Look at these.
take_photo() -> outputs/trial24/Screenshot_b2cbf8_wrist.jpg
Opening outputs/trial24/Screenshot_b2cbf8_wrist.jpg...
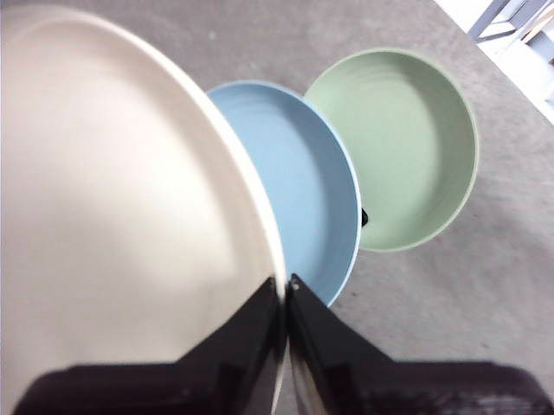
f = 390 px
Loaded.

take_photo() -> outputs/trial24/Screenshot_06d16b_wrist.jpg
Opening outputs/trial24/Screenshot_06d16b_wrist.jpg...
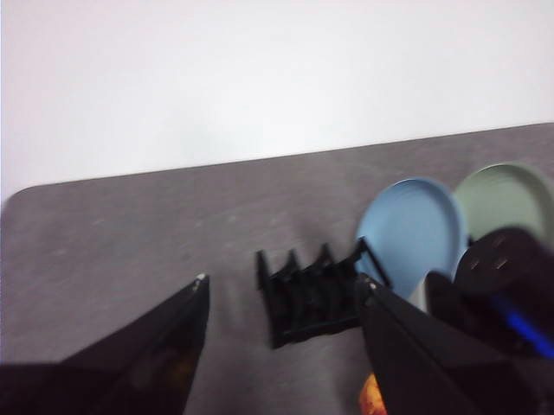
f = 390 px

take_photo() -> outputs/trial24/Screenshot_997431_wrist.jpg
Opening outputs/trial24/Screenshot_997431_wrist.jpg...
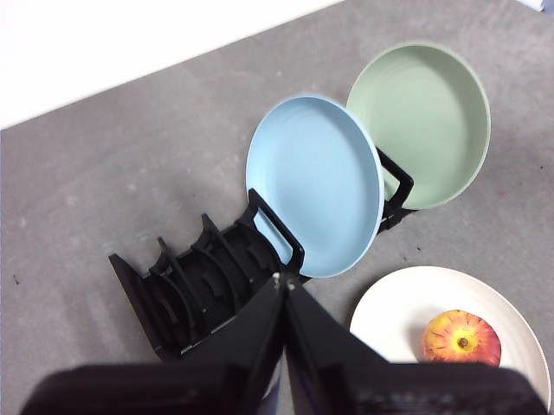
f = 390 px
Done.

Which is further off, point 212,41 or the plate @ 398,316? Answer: Point 212,41.
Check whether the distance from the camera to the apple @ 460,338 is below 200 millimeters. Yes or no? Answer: No.
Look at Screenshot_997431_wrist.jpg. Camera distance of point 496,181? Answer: 577 millimeters.
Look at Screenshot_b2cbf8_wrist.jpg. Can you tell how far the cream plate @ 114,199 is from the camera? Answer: 160 millimeters.
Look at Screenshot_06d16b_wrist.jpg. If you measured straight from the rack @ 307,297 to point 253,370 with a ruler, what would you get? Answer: 131 millimeters.
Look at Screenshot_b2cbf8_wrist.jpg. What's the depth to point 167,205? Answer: 155 millimeters.
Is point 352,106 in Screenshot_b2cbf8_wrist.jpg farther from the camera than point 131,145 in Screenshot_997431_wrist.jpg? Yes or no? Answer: No.
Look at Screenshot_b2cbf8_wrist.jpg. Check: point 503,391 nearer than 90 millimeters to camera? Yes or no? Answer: Yes.
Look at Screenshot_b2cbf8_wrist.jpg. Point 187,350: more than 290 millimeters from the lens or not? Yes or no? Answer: No.
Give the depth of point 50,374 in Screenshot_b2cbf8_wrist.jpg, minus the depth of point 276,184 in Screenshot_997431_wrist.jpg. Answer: -441 millimeters.
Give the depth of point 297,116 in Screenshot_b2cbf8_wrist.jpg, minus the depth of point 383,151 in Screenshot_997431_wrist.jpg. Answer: -228 millimeters.
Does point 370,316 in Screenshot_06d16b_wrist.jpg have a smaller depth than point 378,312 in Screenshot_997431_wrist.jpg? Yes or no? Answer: Yes.
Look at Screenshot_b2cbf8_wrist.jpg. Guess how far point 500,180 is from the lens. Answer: 631 millimeters.
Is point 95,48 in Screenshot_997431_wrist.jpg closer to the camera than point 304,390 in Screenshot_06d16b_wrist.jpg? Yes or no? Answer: No.
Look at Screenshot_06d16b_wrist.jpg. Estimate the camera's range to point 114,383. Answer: 72 millimeters.
